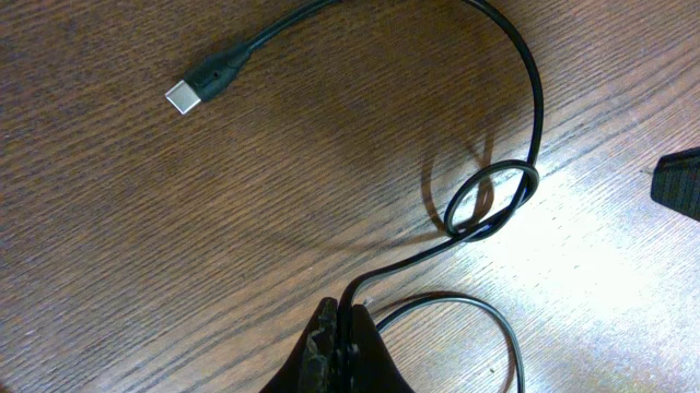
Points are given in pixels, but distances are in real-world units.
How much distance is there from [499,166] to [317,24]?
0.313 feet

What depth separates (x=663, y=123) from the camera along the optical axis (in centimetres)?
18.9

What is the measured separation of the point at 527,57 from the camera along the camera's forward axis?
0.491ft

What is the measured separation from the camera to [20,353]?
111 mm

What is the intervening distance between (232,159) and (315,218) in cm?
3.7

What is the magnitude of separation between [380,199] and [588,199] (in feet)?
0.386

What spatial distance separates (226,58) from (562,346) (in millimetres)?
220

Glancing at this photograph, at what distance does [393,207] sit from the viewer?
0.145 metres

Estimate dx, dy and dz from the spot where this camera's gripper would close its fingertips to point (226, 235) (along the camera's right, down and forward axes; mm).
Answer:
(-43, -20, 30)

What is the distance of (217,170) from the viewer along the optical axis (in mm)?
120

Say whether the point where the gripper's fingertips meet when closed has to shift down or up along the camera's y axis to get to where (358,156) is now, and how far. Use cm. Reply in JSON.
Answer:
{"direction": "up", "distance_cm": 4.9}

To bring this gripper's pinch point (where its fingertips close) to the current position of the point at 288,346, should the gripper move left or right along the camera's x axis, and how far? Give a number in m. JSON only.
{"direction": "left", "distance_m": 0.024}

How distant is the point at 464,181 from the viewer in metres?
0.154

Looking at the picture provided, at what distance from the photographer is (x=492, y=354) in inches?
7.07

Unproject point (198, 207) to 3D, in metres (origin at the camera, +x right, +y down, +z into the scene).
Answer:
(-0.052, 0.004, 0.120)

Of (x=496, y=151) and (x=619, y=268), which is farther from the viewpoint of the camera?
(x=619, y=268)

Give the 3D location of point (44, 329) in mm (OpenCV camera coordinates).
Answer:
(-97, 42, 112)

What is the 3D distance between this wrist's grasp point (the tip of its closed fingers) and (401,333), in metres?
0.073

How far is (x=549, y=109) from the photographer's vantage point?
16.2 cm

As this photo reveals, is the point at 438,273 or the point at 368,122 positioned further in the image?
the point at 438,273

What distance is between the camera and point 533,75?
15.3cm

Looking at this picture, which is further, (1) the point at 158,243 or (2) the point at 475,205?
(2) the point at 475,205

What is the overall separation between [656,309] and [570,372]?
7.3 centimetres

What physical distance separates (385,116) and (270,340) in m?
0.098

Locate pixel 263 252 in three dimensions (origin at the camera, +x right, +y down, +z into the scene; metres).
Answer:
(-0.032, 0.020, 0.130)

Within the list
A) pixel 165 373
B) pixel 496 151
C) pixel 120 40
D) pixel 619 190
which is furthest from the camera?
pixel 619 190

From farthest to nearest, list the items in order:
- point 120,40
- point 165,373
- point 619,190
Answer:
point 619,190, point 165,373, point 120,40
